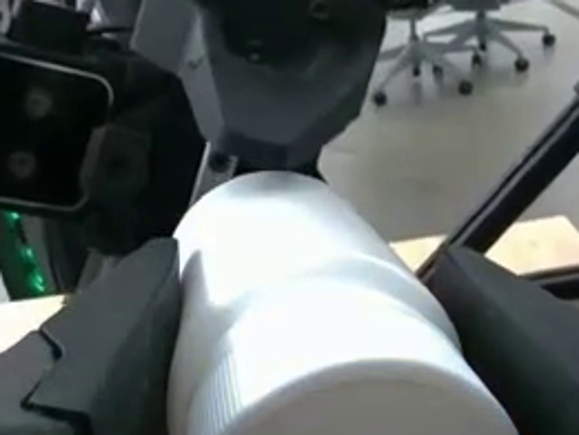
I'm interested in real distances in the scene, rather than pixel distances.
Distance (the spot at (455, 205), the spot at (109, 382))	271.1 centimetres
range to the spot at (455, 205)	270.6 centimetres
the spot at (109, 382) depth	7.1 centimetres
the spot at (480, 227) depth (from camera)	52.2 centimetres
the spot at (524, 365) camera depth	8.3 centimetres
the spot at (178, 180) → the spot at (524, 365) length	14.5 centimetres
